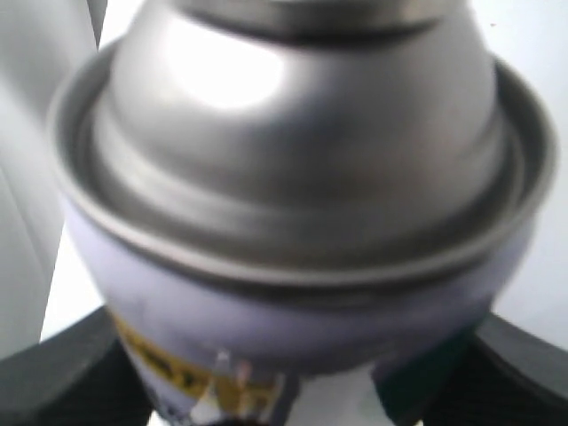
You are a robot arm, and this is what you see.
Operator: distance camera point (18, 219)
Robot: around 709 millimetres
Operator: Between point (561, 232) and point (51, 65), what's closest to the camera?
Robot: point (561, 232)
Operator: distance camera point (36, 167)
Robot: around 684 millimetres
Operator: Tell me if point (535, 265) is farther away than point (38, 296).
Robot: no
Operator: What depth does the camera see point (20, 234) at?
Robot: around 723 millimetres
